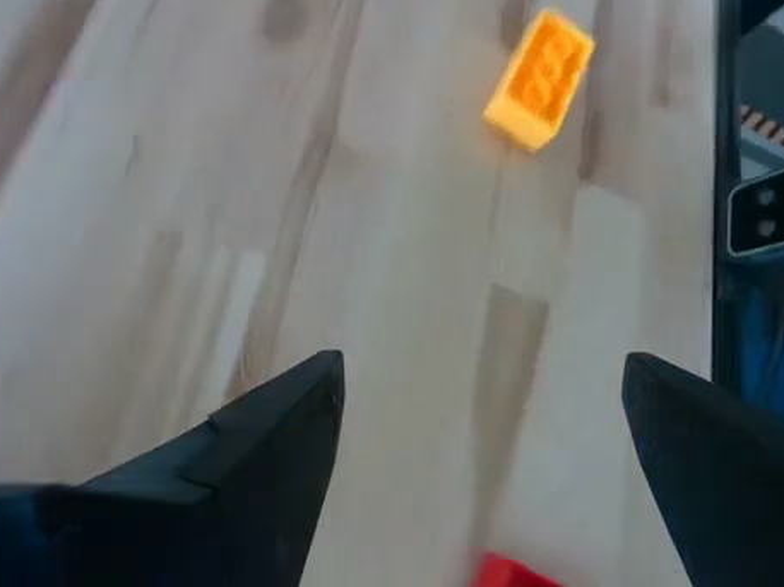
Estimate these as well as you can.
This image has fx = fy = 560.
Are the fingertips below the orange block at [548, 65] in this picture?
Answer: yes
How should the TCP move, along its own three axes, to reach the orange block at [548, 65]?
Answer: 40 mm right / 64 mm up / 194 mm forward
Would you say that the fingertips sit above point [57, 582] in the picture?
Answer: yes
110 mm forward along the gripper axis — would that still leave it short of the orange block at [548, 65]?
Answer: yes
